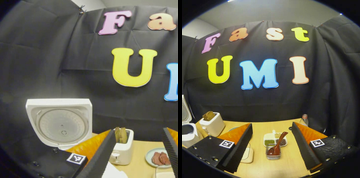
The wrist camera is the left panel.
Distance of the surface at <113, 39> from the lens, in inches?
32.5 in
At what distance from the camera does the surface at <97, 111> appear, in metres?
0.910 m
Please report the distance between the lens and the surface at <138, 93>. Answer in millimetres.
726 mm
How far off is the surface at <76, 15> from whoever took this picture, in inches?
39.9 in
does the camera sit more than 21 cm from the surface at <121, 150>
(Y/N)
Y
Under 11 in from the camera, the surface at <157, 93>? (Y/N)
N
